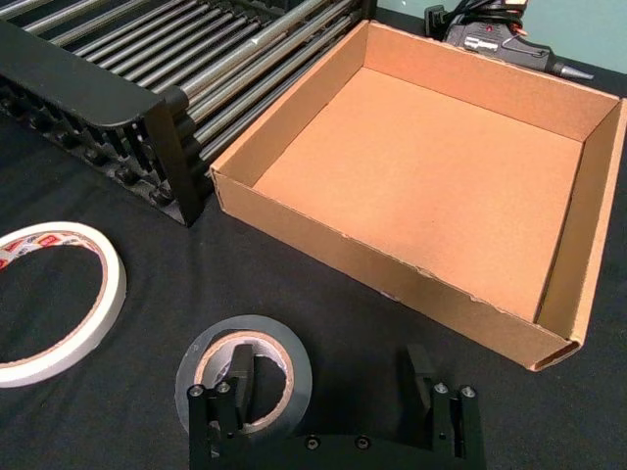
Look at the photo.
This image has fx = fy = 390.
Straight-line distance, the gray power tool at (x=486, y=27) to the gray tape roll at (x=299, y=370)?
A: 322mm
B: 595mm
A
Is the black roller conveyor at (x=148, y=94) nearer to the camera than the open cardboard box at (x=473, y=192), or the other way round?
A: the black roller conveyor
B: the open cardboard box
A
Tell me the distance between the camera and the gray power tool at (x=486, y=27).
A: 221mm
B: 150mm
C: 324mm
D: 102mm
C
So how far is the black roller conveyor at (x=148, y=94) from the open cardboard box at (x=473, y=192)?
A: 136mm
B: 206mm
B
